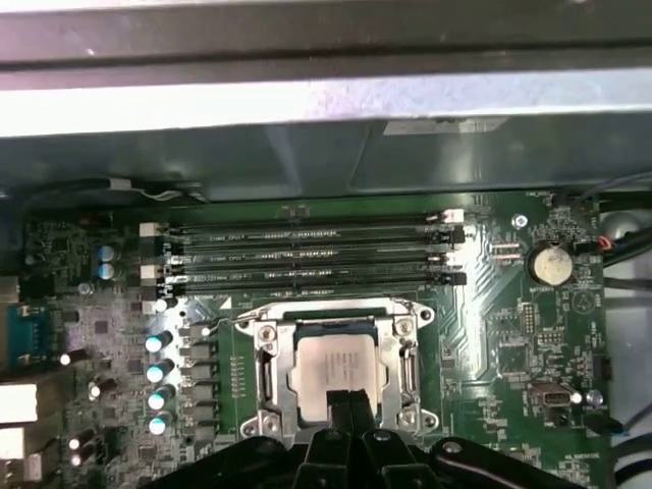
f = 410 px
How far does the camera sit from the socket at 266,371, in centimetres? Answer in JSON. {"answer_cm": 20.5}
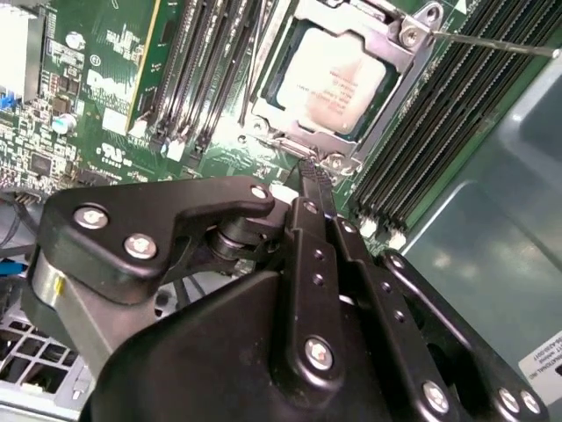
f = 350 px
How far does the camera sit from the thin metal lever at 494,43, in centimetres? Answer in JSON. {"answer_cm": 12.2}
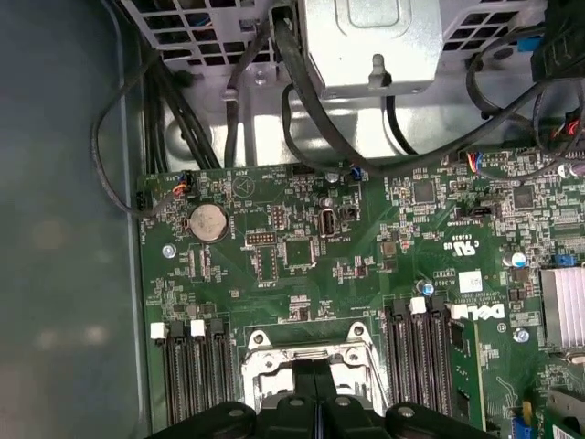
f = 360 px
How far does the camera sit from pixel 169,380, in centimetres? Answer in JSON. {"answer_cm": 19.8}
